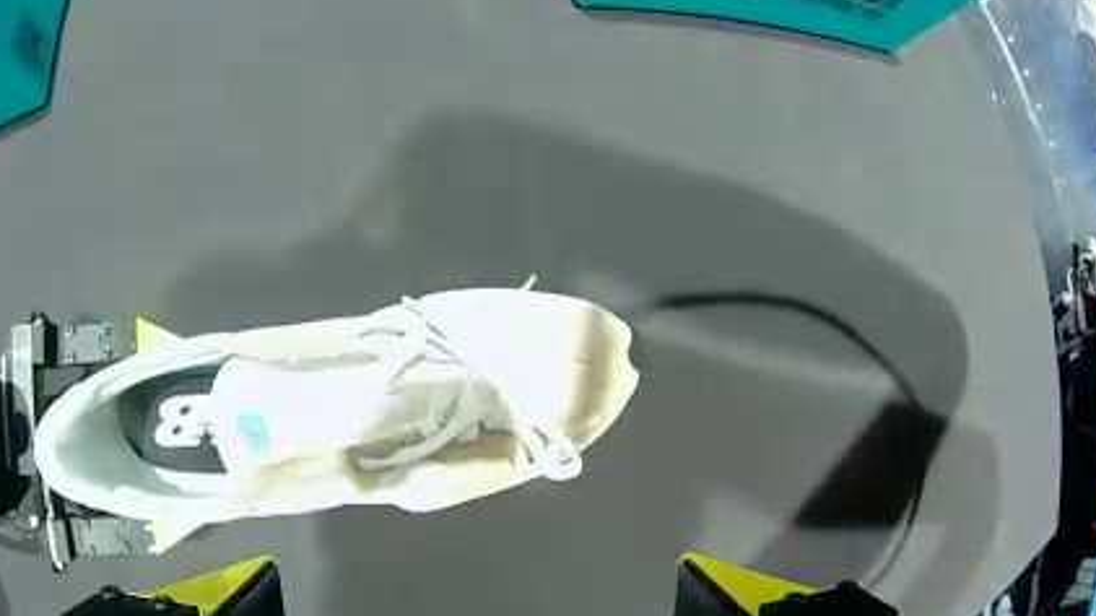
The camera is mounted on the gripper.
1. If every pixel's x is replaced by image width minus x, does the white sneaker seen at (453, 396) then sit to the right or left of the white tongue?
left
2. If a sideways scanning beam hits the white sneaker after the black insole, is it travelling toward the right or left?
right
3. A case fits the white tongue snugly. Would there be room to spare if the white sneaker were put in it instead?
no
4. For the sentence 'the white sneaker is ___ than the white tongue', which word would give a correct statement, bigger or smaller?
bigger
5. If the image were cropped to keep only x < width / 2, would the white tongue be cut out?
no
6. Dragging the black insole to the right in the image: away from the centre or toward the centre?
toward the centre
